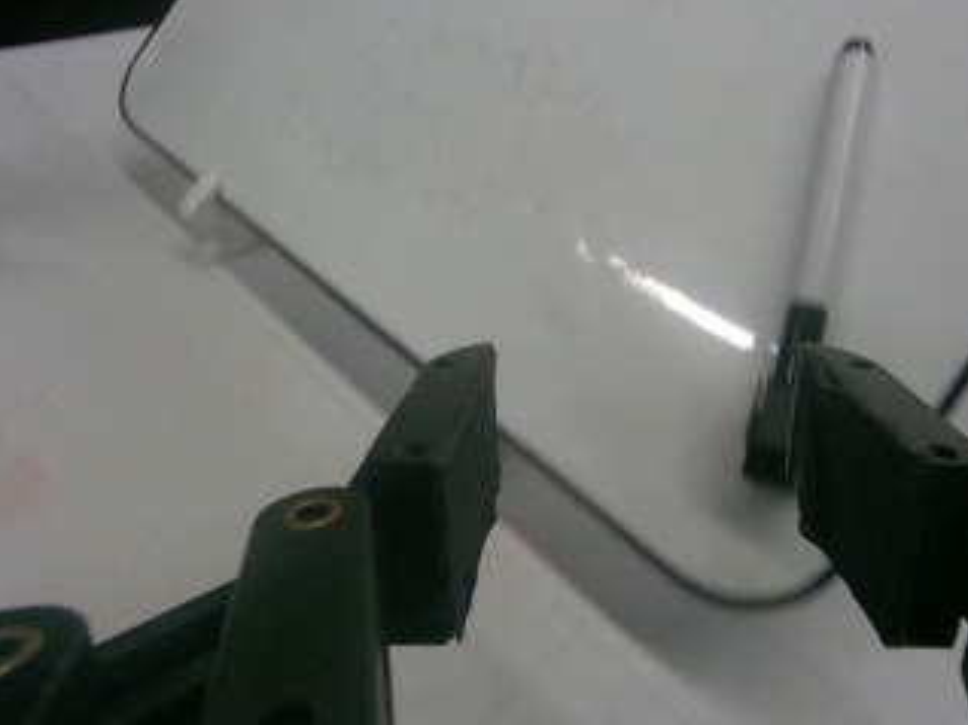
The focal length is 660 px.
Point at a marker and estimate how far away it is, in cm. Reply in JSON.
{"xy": [768, 434], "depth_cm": 16.7}
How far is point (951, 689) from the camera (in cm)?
18.2
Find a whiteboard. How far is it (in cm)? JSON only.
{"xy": [519, 159], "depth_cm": 22.3}
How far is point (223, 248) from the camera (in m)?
0.296
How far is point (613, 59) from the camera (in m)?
0.218
